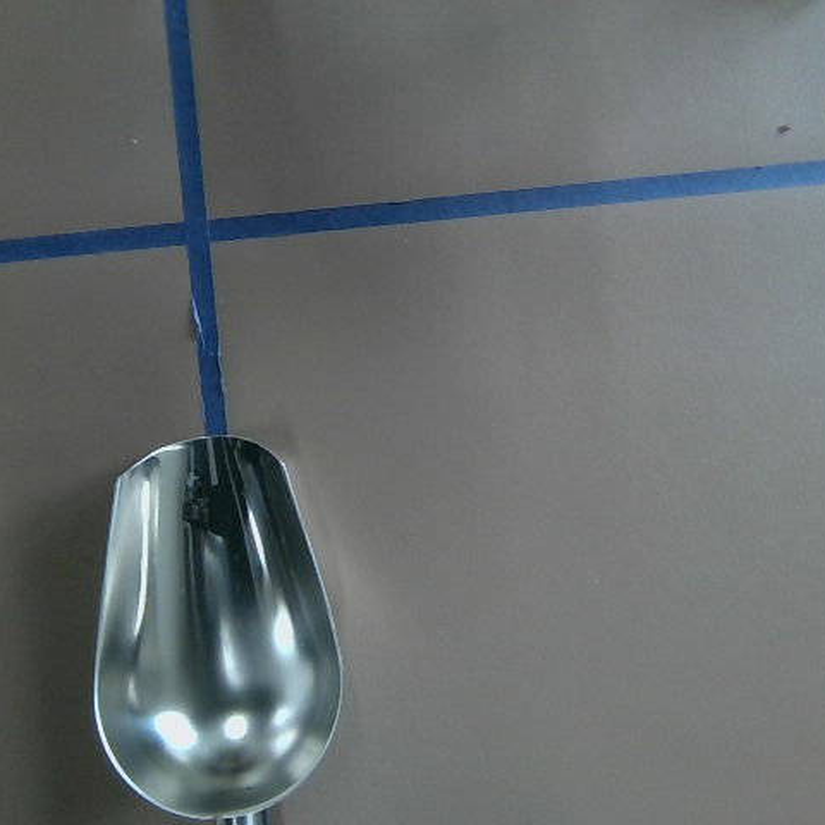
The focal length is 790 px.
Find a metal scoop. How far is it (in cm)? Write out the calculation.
Location: (219, 678)
Edges: (98, 630), (334, 630)
Size in pixels = 334 - 98 = 236 px
Physical size ≈ 9.5 cm
Distance from the camera = focal length · physical size / size in pixels = 790 · 9.5 / 236 = 31.8 cm
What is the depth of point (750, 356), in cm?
35.0
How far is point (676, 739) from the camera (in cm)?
35.4
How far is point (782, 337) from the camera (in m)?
0.350
